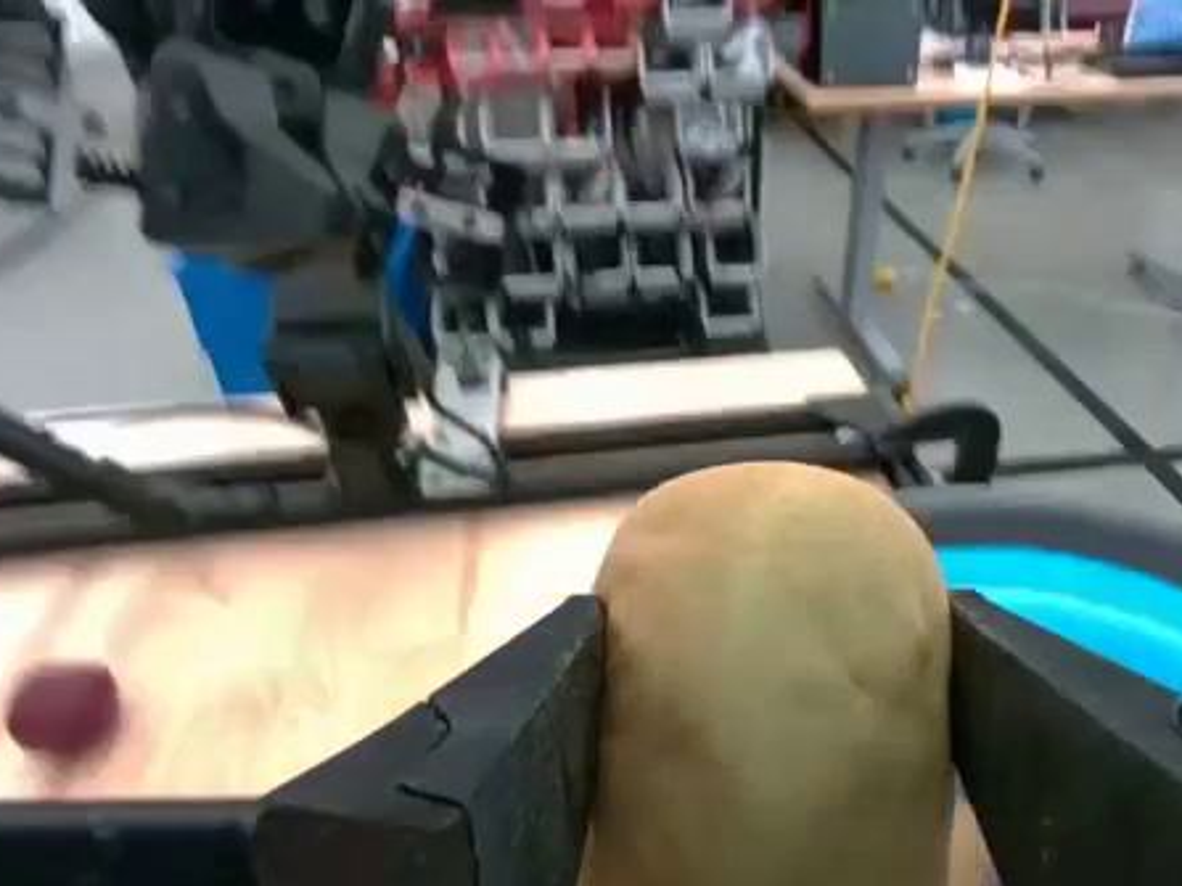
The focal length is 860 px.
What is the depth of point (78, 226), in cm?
331.0
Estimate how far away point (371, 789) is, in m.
0.061
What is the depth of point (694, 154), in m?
2.034
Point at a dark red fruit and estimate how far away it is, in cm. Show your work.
Location: (64, 704)
Edge pixels: (62, 665), (62, 755)
Size in pixels = 755 − 665 = 90 px
Real size ≈ 4.4 cm
Depth = focal length × real size ÷ size in pixels = 860 × 4.4 ÷ 90 = 42.0 cm
